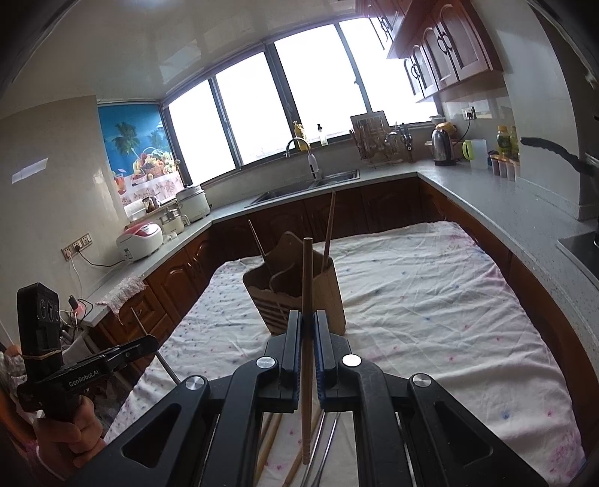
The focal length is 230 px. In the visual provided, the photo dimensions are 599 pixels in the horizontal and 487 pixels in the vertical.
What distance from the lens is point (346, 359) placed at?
76 mm

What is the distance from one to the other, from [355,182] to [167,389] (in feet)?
4.24

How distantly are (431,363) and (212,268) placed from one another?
1522 mm

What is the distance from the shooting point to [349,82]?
1.55 meters

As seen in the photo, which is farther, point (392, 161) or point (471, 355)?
point (392, 161)

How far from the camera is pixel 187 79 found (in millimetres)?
1647

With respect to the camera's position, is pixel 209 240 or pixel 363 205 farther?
pixel 209 240

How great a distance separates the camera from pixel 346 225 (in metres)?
1.42

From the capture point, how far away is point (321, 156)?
178.4 centimetres

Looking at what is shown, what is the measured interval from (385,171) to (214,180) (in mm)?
1646

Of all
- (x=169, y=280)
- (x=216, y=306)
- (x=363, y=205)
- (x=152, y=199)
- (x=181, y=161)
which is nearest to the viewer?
(x=216, y=306)

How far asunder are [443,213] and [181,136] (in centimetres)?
256.3

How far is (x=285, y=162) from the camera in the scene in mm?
1890

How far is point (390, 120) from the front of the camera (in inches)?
63.08

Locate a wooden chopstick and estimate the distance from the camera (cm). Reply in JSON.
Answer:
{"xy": [307, 285], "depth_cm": 12.2}

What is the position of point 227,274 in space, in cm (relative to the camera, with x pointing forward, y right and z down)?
(75.2, -26.0, 5.9)

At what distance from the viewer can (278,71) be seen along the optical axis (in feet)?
5.19

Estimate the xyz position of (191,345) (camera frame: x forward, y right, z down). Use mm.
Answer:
(461, -261, 207)
